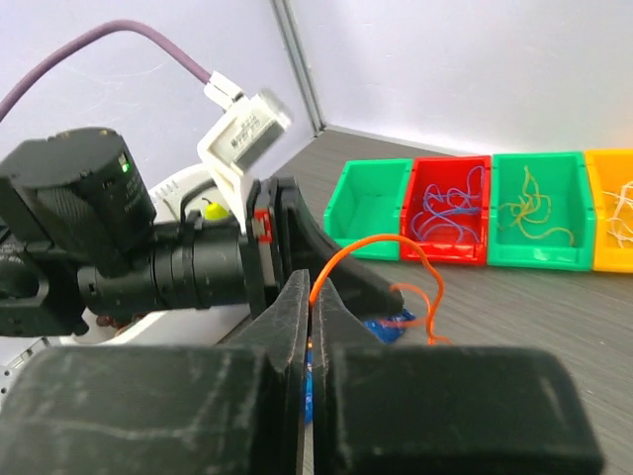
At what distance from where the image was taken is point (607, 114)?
0.56 meters

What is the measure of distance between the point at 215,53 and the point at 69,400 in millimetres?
847

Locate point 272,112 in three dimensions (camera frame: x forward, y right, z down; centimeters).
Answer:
(19.4, -2.3, -6.2)

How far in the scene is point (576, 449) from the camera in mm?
30

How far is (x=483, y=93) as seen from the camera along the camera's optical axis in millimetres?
665

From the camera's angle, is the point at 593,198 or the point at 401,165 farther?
the point at 401,165

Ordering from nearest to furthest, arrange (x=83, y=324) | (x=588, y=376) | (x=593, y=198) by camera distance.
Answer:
(x=83, y=324) < (x=588, y=376) < (x=593, y=198)

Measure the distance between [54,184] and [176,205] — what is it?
54.3 centimetres

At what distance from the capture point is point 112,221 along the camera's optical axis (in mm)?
201

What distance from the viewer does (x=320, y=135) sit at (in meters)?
0.95

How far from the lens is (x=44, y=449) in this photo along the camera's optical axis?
2.9cm

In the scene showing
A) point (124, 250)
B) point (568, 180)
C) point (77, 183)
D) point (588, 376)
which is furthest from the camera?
point (568, 180)

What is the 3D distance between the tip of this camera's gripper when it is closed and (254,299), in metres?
0.09

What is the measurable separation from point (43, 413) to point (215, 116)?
2.780ft

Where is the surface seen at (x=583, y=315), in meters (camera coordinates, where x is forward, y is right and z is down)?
(0.466, 0.322, 0.095)

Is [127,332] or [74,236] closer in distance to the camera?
[74,236]

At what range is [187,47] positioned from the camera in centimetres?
72.5

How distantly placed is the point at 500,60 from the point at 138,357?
71.1 centimetres

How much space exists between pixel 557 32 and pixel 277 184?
20.62 inches

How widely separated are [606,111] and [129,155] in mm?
642

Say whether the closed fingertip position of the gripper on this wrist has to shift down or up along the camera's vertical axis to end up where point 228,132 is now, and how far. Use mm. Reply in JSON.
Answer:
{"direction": "up", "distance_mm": 71}

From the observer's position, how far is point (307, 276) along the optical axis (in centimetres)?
14.3

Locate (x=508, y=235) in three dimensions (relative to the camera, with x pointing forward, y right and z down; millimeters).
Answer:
(570, 282, -3)

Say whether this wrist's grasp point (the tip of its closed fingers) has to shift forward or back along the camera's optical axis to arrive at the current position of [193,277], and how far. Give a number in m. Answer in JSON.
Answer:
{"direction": "forward", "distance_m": 0.081}

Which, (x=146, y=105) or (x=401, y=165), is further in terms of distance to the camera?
(x=146, y=105)

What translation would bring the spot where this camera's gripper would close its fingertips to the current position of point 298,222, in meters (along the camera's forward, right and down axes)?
(0.078, -0.009, -0.027)

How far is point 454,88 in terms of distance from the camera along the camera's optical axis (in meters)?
0.70
